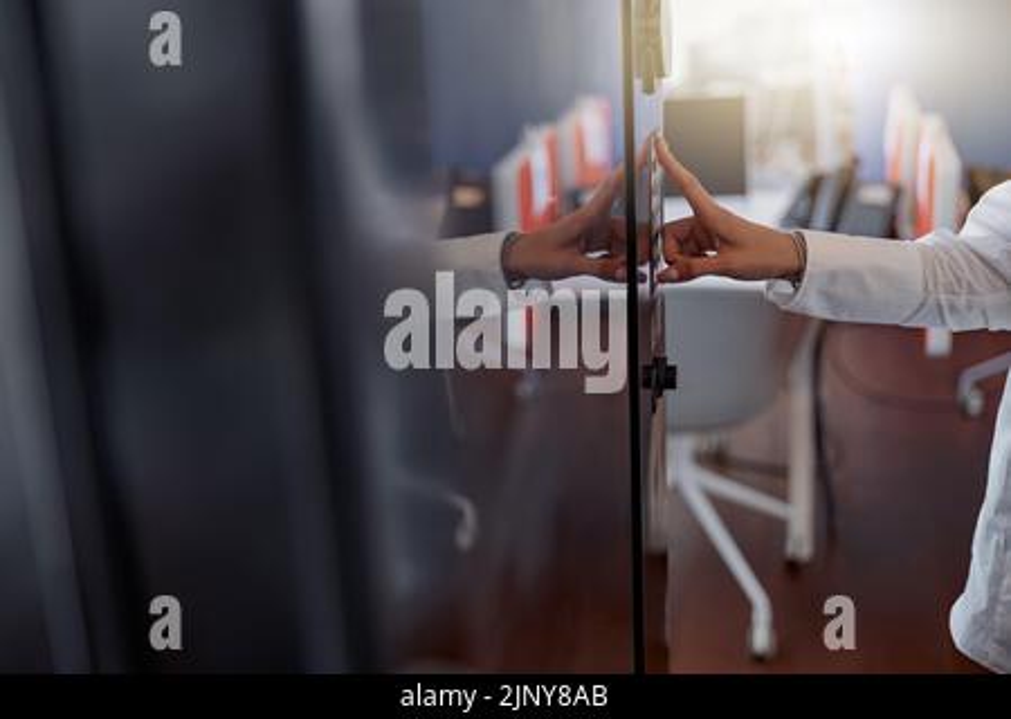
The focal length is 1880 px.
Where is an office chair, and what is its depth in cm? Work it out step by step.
Pixel: (756, 394)
Edge pixels: (751, 650), (814, 178)
Apparent size = √((814 - 751)² + (650 - 178)²) = 476 px
True size ≈ 78.0 cm
Distance from the camera = focal length × true size / apparent size = 1880 × 78.0 / 476 = 308.1 cm
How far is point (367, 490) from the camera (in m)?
2.365
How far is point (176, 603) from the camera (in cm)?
241.5
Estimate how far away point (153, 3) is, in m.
2.237
